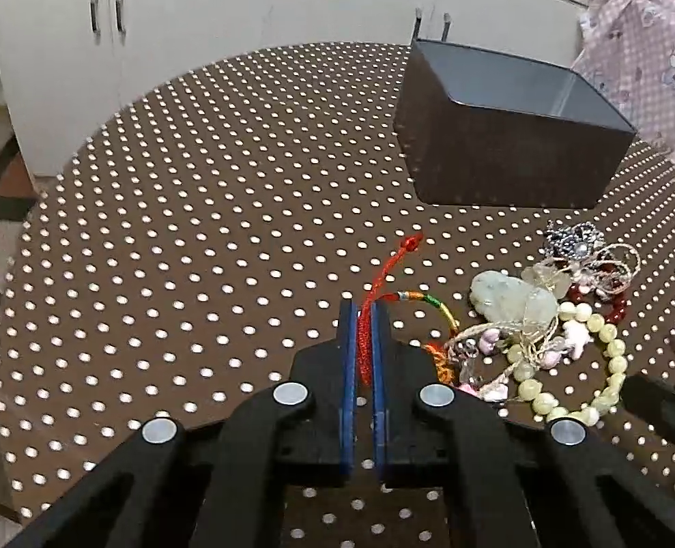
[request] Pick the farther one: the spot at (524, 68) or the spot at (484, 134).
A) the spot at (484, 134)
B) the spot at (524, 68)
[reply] B) the spot at (524, 68)
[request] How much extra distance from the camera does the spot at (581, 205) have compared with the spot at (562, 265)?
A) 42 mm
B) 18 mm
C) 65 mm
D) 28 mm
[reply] A) 42 mm
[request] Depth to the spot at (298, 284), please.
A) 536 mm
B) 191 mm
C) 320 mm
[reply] B) 191 mm
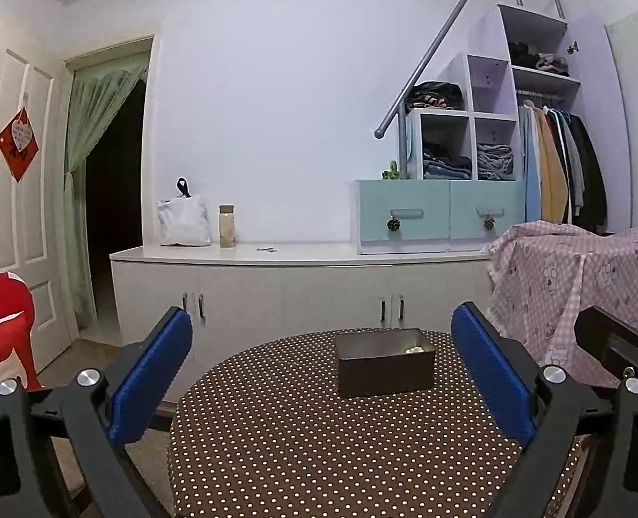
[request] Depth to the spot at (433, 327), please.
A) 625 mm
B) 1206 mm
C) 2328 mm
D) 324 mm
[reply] B) 1206 mm
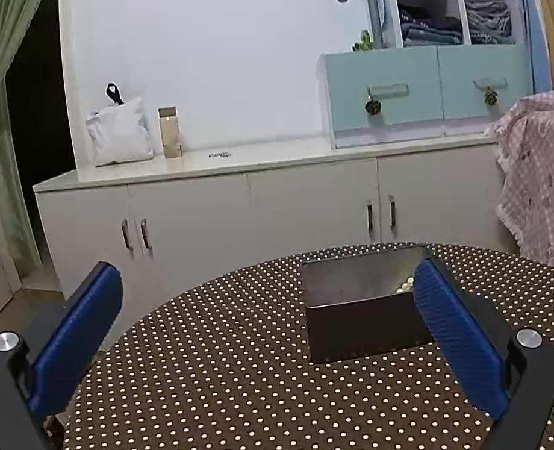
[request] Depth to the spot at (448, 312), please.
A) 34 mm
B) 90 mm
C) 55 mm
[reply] B) 90 mm
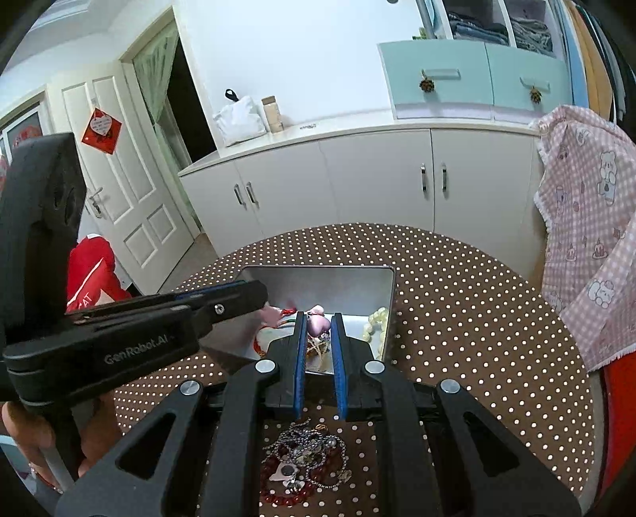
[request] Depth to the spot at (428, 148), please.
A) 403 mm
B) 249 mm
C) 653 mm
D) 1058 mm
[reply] C) 653 mm
